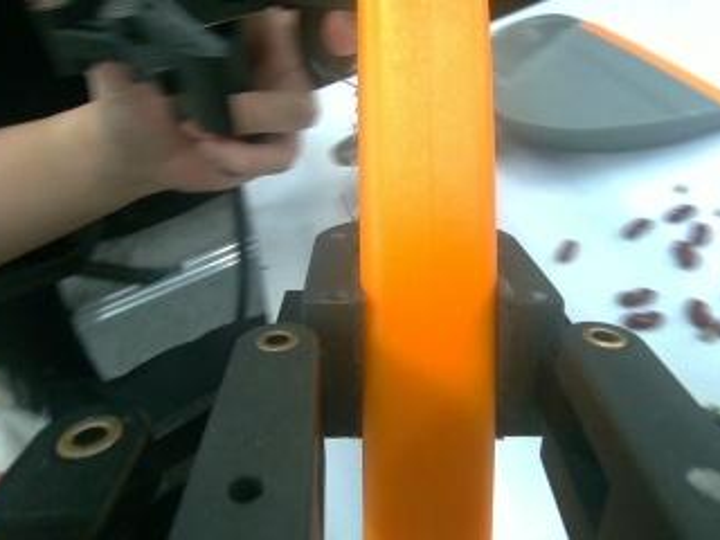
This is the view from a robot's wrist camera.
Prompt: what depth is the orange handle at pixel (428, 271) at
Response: 7.8 cm

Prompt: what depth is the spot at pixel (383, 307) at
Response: 7.8 cm

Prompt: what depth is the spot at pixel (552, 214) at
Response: 28.7 cm

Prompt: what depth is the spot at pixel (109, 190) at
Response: 29.6 cm

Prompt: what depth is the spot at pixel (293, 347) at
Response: 7.0 cm

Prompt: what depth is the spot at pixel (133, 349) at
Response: 127.2 cm

